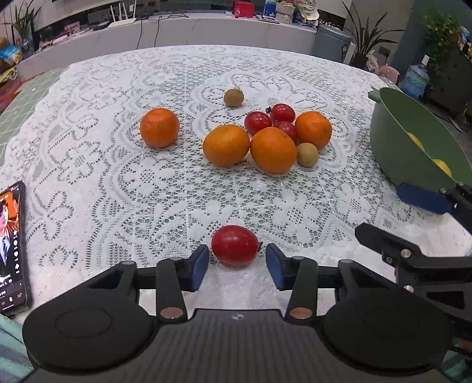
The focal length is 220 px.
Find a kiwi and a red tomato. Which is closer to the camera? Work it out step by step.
Kiwi: at (233, 97), depth ~ 27.3 cm
Red tomato: at (235, 245), depth ~ 14.2 cm
Comparison: 14.2 < 27.3
Closer to the camera: red tomato
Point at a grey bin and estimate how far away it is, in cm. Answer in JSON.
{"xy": [332, 44], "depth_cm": 112.0}
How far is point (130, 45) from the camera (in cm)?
110.7
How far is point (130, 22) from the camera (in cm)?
100.3
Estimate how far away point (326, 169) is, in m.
0.243
